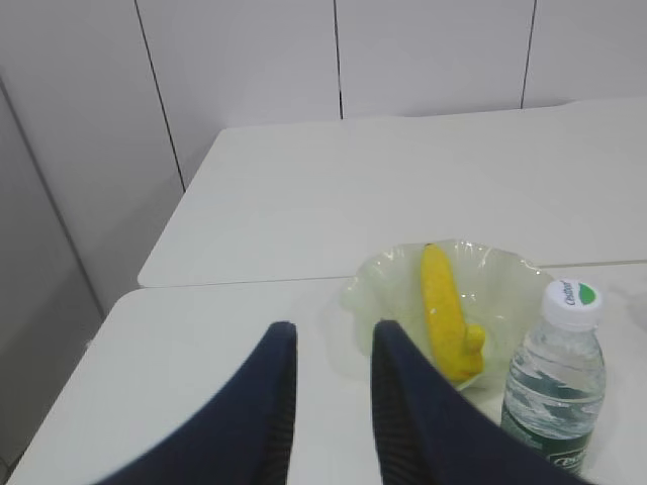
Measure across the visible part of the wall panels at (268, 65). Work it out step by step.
Physical size ≈ 39.8 cm
Endpoints: (161, 92), (334, 49)
Size in the image = sqrt((334 - 161)^2 + (92 - 49)^2) = 178 px
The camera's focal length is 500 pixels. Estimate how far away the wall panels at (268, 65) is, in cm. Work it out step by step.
Depth = focal length * physical size / size in the image = 500 * 39.8 / 178 = 111.8 cm
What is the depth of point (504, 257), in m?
0.549
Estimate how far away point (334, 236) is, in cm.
71.4
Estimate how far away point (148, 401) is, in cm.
48.5
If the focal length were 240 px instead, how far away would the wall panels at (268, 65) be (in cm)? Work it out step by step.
Depth = focal length * physical size / size in the image = 240 * 39.8 / 178 = 53.7 cm
